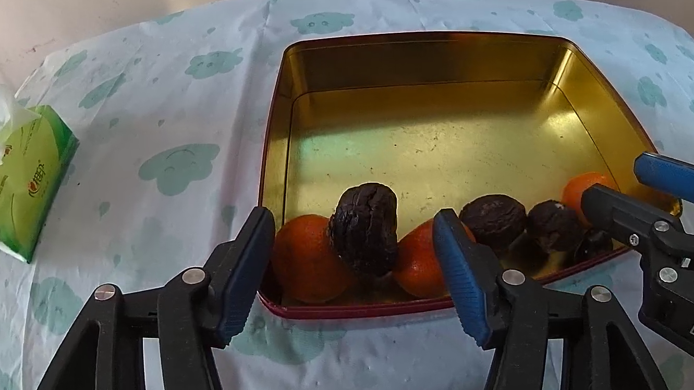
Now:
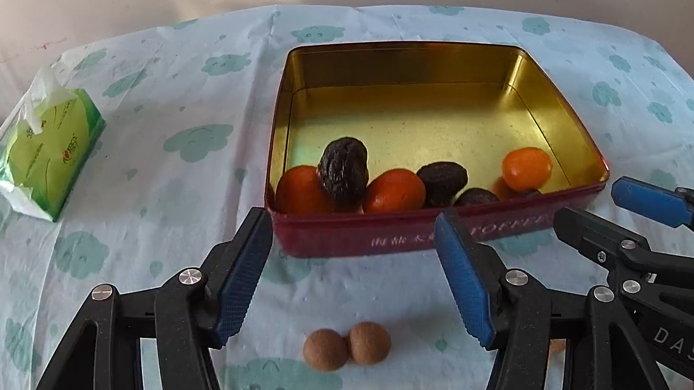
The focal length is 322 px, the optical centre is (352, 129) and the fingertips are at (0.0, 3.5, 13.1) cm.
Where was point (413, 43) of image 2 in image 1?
[437, 34]
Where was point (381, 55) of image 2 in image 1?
[399, 50]
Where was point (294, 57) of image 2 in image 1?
[292, 55]
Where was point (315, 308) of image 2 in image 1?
out of view
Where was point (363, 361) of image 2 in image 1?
out of view
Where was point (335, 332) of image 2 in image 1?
out of view
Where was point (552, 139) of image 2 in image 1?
[606, 150]
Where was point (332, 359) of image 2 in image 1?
out of view
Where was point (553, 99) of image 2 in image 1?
[609, 102]
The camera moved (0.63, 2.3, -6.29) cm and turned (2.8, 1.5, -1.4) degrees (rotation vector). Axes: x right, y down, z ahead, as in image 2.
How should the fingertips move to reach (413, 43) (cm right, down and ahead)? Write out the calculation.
Match in image 1: (437, 34)
Lens distortion: too large to triangulate
Depth by eye ~ 28.9 cm
Right of the camera ~ 5.6 cm
Down from the camera ~ -8.0 cm
Offset = (right, down, depth) - fingertips = (5.6, -8.0, 28.9) - (0.0, 3.5, 13.1) = (5.6, -11.5, 15.8) cm
Between the fingers? no
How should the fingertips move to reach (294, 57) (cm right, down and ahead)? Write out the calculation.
Match in image 1: (292, 55)
Lens distortion: small
With the camera's turn undone = (292, 55) rotated by (-2.8, -1.5, 1.4) degrees = (286, 70)
Parallax in y = 70 - 57 = 13 px
Pixels from centre = 70 - 129 = -59 px
Depth = (focal length * move down - pixels from centre * move ahead) / parallax = (322 * 2.3 - (-59) * (-6.29)) / 13 = (740.6 - 371.11) / 13 = 369.49 / 13 = 28.4 cm
Right of the camera ~ -5.3 cm
Down from the camera ~ -6.6 cm
Offset = (right, down, depth) - fingertips = (-5.3, -6.6, 28.4) - (0.0, 3.5, 13.1) = (-5.3, -10.1, 15.3) cm
Between the fingers? no
